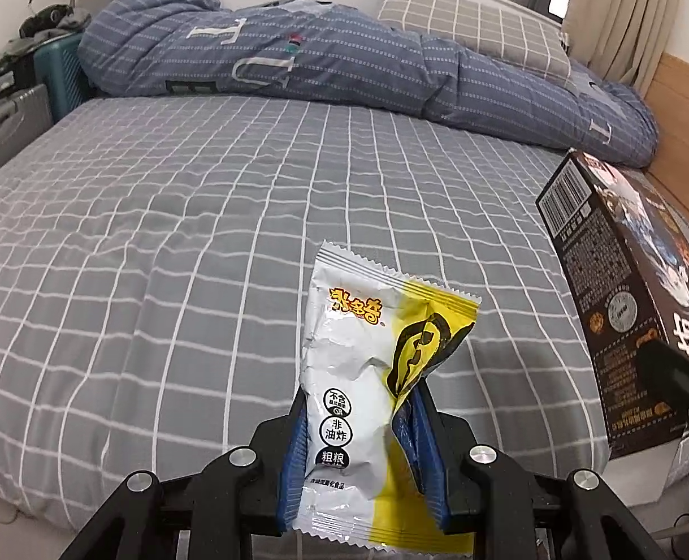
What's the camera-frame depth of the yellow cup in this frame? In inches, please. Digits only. not in view
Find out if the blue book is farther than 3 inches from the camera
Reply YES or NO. not in view
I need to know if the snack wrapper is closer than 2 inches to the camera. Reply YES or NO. NO
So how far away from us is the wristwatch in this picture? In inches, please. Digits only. no wristwatch in view
